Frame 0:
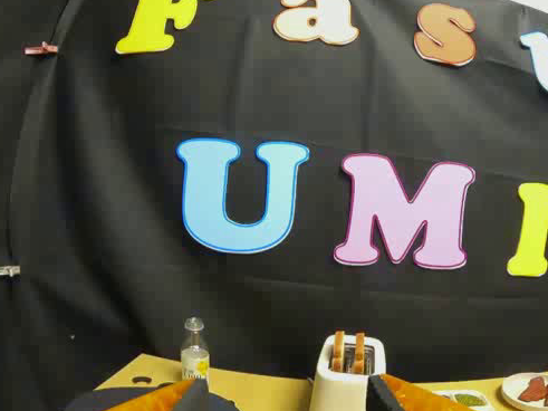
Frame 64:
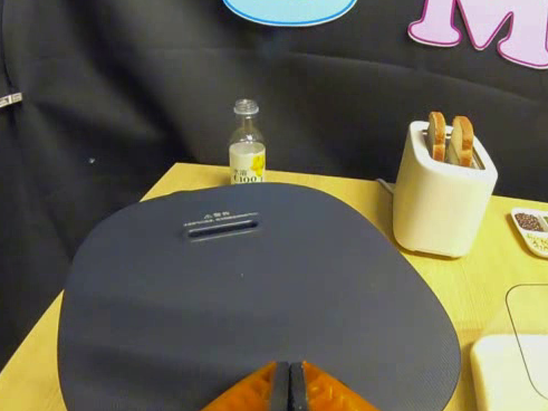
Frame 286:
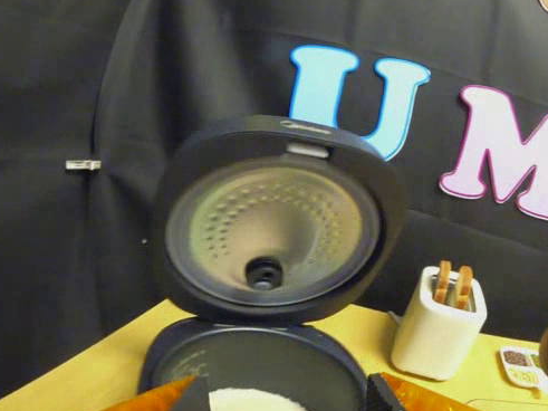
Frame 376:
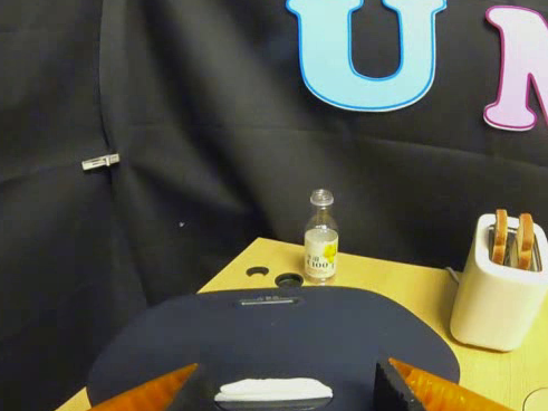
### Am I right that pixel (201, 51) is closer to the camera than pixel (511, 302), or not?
No

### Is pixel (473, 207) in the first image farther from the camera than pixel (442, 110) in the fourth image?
Yes

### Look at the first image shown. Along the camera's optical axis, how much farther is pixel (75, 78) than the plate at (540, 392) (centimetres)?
35.1 cm

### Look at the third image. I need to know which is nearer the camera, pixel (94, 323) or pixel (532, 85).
Pixel (532, 85)

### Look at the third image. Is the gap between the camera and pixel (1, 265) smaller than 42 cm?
No

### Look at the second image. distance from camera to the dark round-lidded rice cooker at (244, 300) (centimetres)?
18.1 cm

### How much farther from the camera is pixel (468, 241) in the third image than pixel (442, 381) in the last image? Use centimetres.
66.5 cm

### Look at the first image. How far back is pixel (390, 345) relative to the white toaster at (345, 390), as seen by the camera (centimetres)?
33.3 cm

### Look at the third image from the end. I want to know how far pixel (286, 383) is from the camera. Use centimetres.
12.6 cm

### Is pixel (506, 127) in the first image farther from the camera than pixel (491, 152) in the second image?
Yes

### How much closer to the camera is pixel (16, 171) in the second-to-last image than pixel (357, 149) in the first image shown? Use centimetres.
22.3 cm

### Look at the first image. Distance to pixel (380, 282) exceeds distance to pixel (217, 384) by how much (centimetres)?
13.3 cm

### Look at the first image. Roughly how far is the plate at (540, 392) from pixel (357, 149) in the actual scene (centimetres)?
85.9 cm

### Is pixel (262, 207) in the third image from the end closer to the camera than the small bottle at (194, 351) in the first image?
Yes

